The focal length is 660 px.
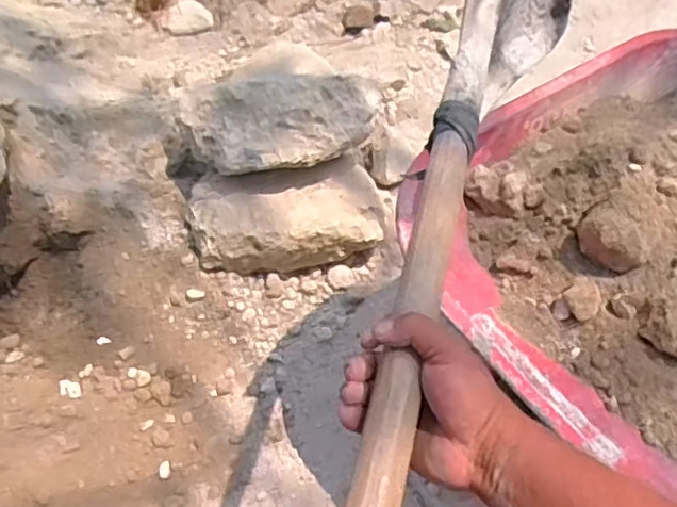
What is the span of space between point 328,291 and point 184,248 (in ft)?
1.02

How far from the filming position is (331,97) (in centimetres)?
127.7

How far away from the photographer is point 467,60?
62.9 cm

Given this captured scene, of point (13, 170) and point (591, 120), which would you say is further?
point (13, 170)

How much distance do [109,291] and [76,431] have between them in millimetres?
290

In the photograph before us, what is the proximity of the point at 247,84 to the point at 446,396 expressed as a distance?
0.95 meters

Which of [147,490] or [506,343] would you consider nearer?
[506,343]

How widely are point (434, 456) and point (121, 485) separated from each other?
0.91 meters

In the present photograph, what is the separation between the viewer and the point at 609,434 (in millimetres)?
756

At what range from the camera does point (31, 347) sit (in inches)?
48.74

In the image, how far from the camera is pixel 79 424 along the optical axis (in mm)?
1168

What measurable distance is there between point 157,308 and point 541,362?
818 mm

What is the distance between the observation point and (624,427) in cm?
78.0

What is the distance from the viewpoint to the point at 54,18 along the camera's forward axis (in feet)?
5.04

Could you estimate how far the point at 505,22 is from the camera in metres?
0.77

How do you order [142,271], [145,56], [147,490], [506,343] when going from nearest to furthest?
[506,343] < [147,490] < [142,271] < [145,56]

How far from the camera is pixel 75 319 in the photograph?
4.226ft

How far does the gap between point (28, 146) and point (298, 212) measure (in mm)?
552

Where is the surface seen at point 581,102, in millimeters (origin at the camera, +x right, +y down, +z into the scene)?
(394, -244, 1064)

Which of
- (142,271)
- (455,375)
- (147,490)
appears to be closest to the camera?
(455,375)

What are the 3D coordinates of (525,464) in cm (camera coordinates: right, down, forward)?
(11.3, 12.8, 39.8)

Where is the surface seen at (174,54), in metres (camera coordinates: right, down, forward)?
(-0.427, -0.515, 1.703)

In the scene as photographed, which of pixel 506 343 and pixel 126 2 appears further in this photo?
pixel 126 2
